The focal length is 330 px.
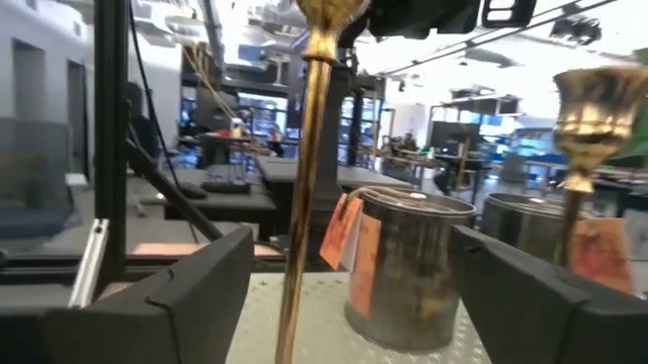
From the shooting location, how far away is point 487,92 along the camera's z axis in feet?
14.358

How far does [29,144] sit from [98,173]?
217.8 centimetres

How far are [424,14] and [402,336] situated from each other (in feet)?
0.722

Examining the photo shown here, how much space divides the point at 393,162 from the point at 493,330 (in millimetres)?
4614

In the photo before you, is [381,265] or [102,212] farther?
[102,212]

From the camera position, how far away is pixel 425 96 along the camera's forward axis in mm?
4405

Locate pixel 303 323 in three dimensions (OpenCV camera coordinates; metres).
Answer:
(-0.012, 0.094, 0.222)

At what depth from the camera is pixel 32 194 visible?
6.798 feet

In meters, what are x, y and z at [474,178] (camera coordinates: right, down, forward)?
(2.070, -0.083, 4.422)

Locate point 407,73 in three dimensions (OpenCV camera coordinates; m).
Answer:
(1.148, -1.485, 4.359)

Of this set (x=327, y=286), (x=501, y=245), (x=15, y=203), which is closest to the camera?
(x=501, y=245)

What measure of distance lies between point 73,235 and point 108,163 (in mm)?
2251

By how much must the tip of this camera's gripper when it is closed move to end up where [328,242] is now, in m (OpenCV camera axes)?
(-0.005, 0.025, 0.136)

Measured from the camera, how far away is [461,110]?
4417mm

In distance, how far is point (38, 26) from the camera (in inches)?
148.64

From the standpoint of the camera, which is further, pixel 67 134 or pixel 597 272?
pixel 67 134

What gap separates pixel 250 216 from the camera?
2.842 feet

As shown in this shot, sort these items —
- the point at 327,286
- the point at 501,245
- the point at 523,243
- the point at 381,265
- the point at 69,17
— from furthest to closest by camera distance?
the point at 69,17 → the point at 327,286 → the point at 523,243 → the point at 381,265 → the point at 501,245

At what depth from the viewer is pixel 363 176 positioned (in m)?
1.153

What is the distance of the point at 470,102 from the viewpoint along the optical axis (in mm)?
4387

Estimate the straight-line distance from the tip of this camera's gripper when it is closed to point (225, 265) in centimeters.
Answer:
4.4

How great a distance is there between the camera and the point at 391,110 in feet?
14.646

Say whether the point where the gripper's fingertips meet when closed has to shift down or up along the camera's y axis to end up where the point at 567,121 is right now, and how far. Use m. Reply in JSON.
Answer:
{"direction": "up", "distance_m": 0.044}

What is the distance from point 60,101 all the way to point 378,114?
13.159ft

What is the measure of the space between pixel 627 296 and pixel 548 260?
19.4 centimetres

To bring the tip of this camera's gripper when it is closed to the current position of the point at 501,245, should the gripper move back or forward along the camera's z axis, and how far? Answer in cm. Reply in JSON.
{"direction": "back", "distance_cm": 2.0}
